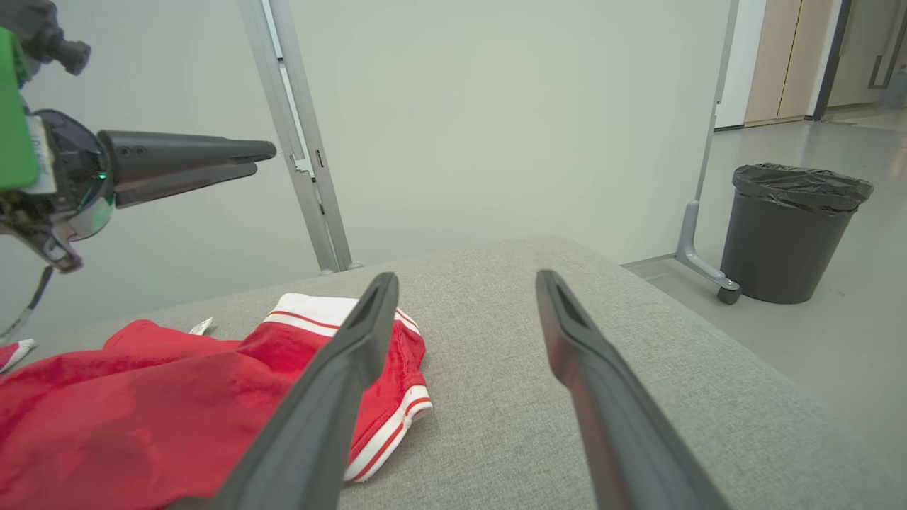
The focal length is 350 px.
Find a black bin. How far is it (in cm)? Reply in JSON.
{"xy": [795, 202], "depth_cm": 79.1}
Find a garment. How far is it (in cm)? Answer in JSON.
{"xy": [133, 418], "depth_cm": 22.9}
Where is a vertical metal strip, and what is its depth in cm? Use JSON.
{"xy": [297, 87], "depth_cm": 66.3}
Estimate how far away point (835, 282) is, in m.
0.969
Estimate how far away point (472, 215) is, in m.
0.857
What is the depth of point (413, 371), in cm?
26.2
